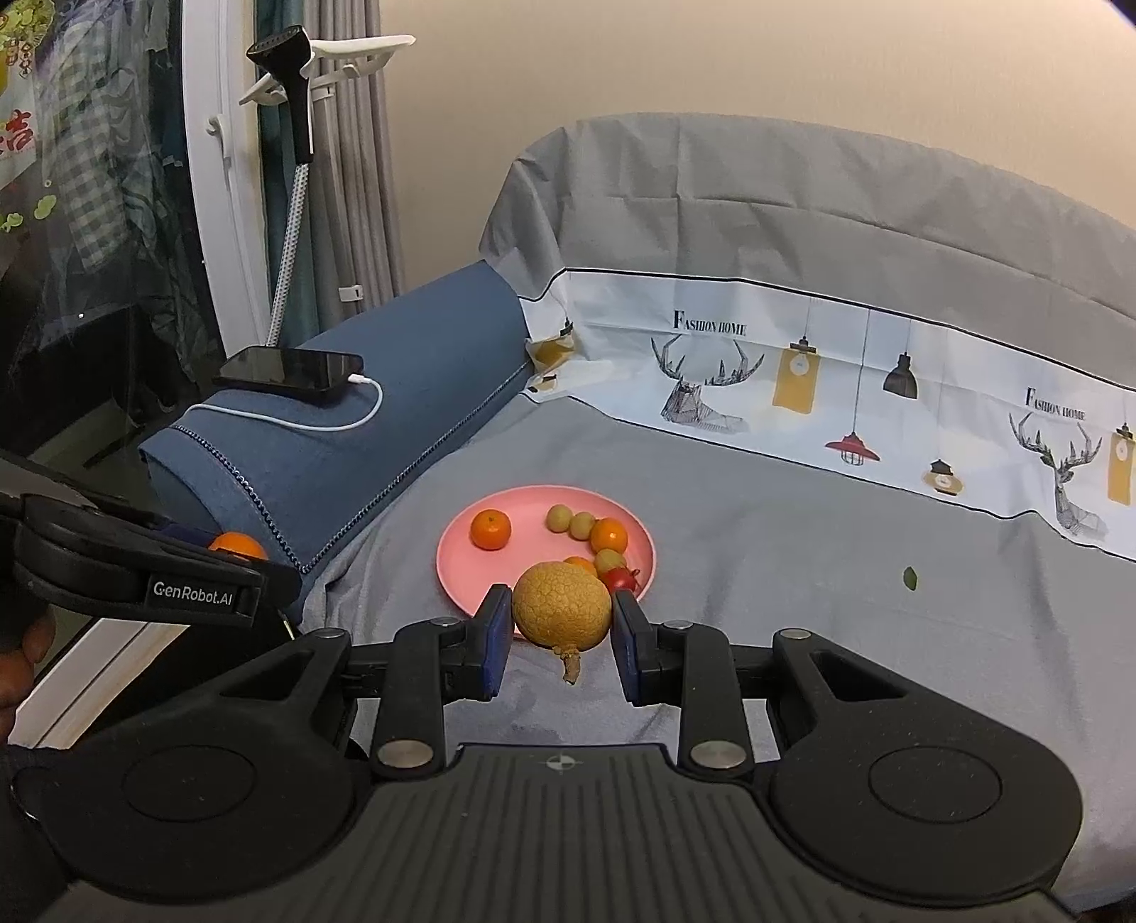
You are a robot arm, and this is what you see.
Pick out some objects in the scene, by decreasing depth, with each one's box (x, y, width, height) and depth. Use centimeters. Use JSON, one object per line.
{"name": "gray curtain", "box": [303, 0, 100, 329], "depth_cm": 102.8}
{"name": "white plastic hanger", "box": [239, 35, 177, 71], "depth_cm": 65.4}
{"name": "blue cushion", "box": [142, 263, 388, 332], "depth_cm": 63.5}
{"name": "orange fruit", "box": [469, 509, 42, 41], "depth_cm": 50.3}
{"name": "orange fruit", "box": [589, 518, 39, 36], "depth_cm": 49.8}
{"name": "pink plate", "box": [436, 485, 219, 131], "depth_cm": 48.5}
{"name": "black smartphone", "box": [214, 346, 150, 58], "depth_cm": 46.7}
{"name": "red fruit", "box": [601, 567, 38, 27], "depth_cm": 45.4}

